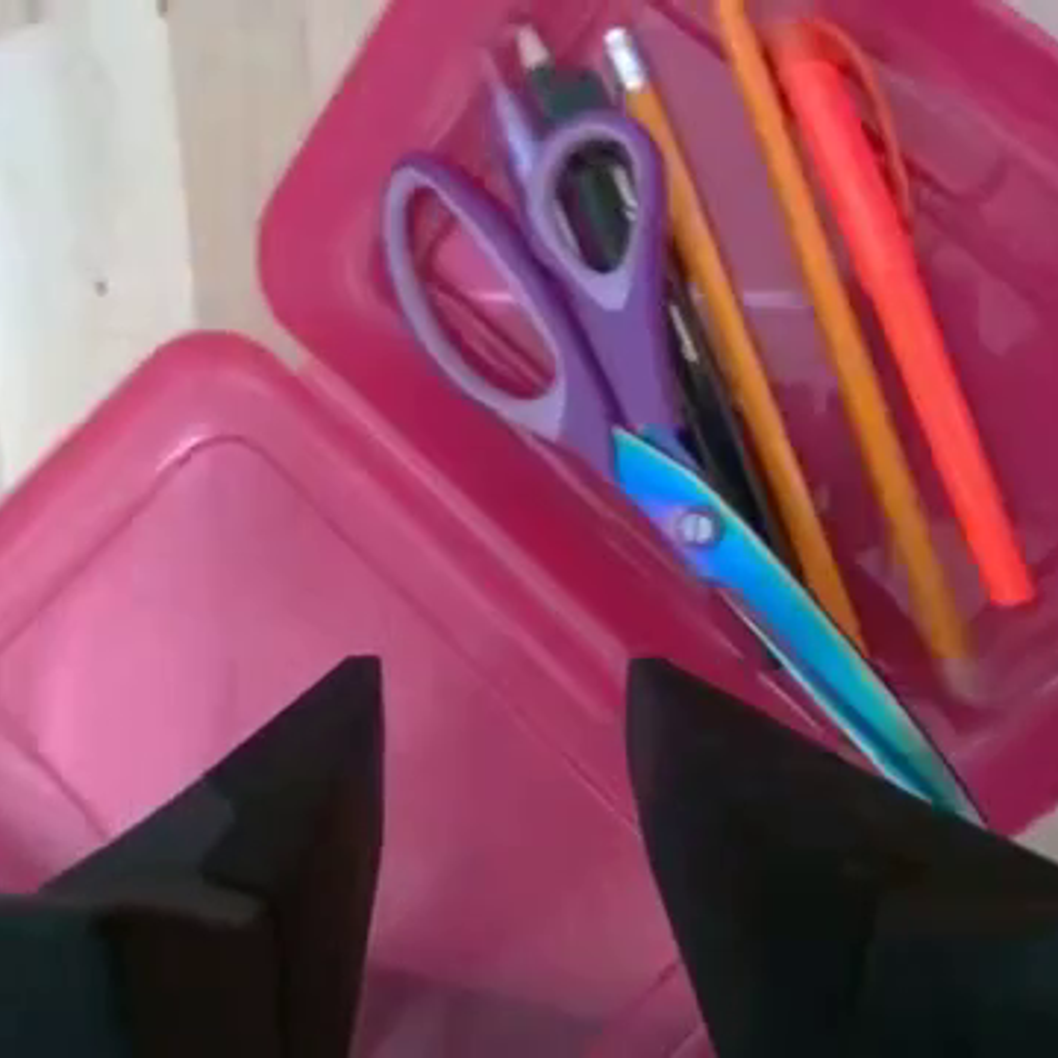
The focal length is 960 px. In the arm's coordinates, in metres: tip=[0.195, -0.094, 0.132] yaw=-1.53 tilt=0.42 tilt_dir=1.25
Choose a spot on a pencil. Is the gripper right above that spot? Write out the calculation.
Pencil: pixel (697, 251)
Spot straight below the gripper: (672, 523)
Offset right in the picture: about 0.000 m
Offset up in the picture: about 0.060 m
Picture right, in the arm's axes = (cos(yaw), sin(yaw)) = (cos(-1.53), sin(-1.53)) = (0.041, -0.999)
Picture up, in the arm's axes = (-sin(yaw), cos(yaw)) = (0.999, 0.041)
Move = offset right * picture right + offset up * picture up = 0.000 * (0.041, -0.999) + 0.060 * (0.999, 0.041) = (0.060, 0.002) m
Target = tip + move = (0.195, -0.094) + (0.060, 0.002) = (0.255, -0.092) m
Length of the move = sqrt(0.060^2 + 0.002^2) = 0.060 m
Lined up (within 0.02 m)? 0.060 >= 0.02, so no
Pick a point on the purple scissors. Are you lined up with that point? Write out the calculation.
Purple scissors: pixel (595, 307)
Spot straight below the gripper: (672, 523)
Offset right in the picture: about -0.021 m
Offset up in the picture: about 0.049 m
Picture right, in the arm's axes = (cos(yaw), sin(yaw)) = (cos(-1.53), sin(-1.53)) = (0.041, -0.999)
Picture up, in the arm's axes = (-sin(yaw), cos(yaw)) = (0.999, 0.041)
Move = offset right * picture right + offset up * picture up = -0.021 * (0.041, -0.999) + 0.049 * (0.999, 0.041) = (0.048, 0.023) m
Target = tip + move = (0.195, -0.094) + (0.048, 0.023) = (0.243, -0.071) m
Length of the move = sqrt(0.048^2 + 0.023^2) = 0.053 m
Lined up (within 0.02 m)? 0.053 >= 0.02, so no
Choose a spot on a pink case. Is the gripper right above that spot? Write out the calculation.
Pink case: pixel (280, 518)
Spot straight below the gripper: (672, 523)
Offset right in the picture: about -0.101 m
Offset up in the picture: about -0.005 m
Picture right, in the arm's axes = (cos(yaw), sin(yaw)) = (cos(-1.53), sin(-1.53)) = (0.041, -0.999)
Picture up, in the arm's axes = (-sin(yaw), cos(yaw)) = (0.999, 0.041)
Move = offset right * picture right + offset up * picture up = -0.101 * (0.041, -0.999) + (-0.005) * (0.999, 0.041) = (-0.009, 0.101) m
Target = tip + move = (0.195, -0.094) + (-0.009, 0.101) = (0.186, 0.007) m
Length of the move = sqrt((-0.009)^2 + 0.101^2) = 0.101 m
Lined up (within 0.02 m)? 0.101 >= 0.02, so no
